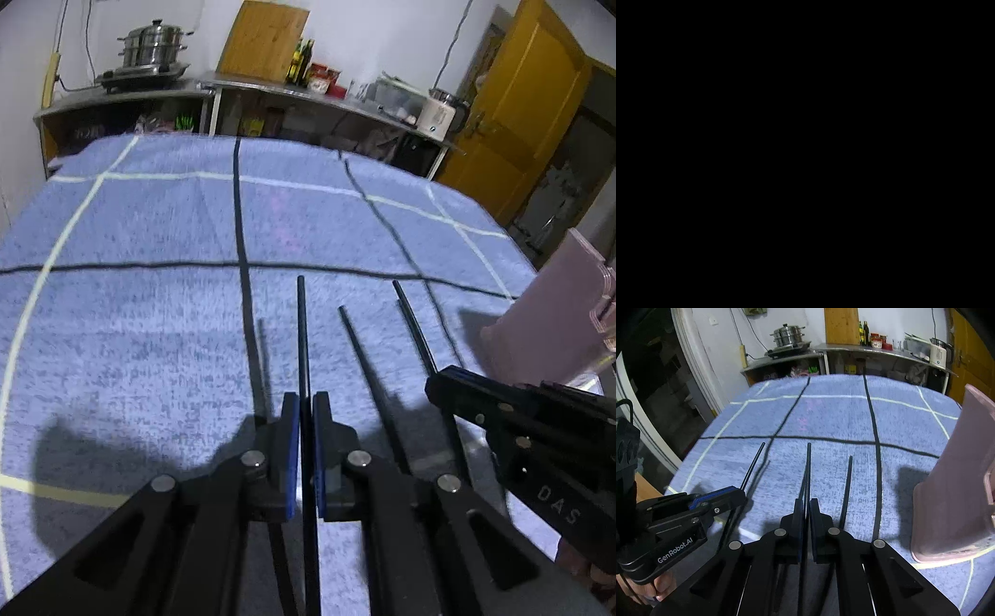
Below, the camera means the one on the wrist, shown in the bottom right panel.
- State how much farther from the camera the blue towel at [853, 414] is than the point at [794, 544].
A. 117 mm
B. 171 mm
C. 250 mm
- B
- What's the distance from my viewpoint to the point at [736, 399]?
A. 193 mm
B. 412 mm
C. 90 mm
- B
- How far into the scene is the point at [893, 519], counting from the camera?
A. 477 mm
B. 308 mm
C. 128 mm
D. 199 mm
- C
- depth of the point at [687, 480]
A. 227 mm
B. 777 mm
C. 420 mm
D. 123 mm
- A
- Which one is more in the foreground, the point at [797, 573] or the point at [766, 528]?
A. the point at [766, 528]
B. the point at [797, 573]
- B
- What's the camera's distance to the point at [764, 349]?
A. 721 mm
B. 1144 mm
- B
